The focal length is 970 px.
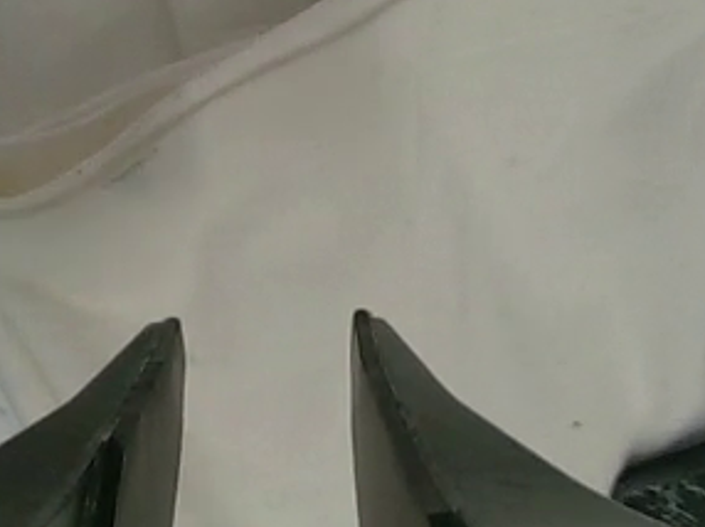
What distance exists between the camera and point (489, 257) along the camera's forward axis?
0.23m

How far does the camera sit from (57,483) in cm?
8.3

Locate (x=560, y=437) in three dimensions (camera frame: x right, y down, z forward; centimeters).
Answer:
(5.5, 4.6, 26.5)

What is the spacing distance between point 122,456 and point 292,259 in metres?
0.12

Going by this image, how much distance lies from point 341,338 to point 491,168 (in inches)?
2.02

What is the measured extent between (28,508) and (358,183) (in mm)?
136

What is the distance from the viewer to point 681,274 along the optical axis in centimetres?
25.7

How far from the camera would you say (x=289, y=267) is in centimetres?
20.9

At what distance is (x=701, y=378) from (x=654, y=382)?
0.01 m

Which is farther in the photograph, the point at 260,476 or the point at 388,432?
the point at 260,476

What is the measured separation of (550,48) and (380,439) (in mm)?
127

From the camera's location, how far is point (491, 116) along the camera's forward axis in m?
0.21

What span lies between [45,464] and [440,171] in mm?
138

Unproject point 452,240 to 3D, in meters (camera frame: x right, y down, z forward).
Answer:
(0.022, -0.005, 0.223)

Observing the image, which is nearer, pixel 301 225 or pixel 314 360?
pixel 301 225

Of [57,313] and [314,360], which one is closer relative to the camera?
[57,313]

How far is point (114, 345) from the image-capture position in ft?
0.67

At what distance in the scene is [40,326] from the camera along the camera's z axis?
198 millimetres

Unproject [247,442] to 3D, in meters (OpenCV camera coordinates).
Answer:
(-0.025, 0.041, 0.226)

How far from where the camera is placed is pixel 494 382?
9.77 inches

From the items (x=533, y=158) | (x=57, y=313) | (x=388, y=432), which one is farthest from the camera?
(x=533, y=158)

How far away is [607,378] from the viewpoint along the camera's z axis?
263mm

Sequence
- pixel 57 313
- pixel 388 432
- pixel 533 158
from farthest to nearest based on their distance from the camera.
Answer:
1. pixel 533 158
2. pixel 57 313
3. pixel 388 432
